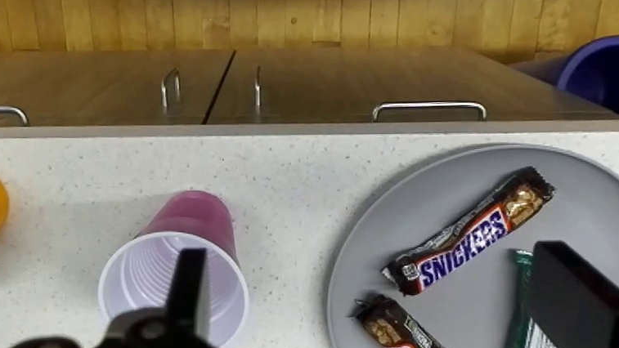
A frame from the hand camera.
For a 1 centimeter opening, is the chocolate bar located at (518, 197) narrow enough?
No
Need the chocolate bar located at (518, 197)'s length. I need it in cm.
Around 13 centimeters
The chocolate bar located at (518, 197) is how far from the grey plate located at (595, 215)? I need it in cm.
Around 8 centimeters
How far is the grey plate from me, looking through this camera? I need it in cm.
Around 46 centimeters
